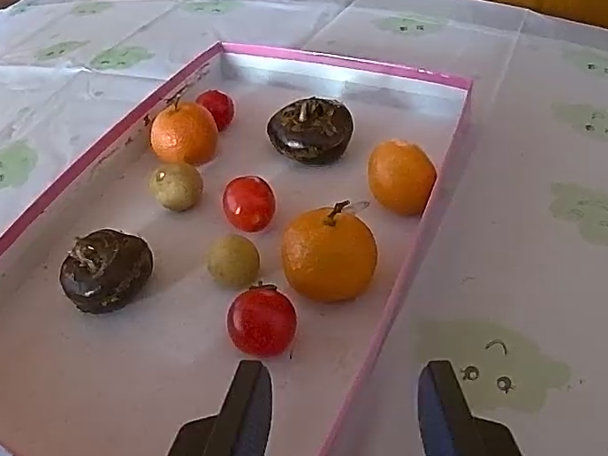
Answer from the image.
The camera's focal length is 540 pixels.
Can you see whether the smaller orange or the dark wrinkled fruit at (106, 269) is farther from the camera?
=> the smaller orange
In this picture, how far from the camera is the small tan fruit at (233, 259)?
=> about 9.2 inches
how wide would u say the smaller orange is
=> about 1.4 inches
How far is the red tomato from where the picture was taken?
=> about 8.2 inches
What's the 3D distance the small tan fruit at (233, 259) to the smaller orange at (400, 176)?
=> about 3.5 inches
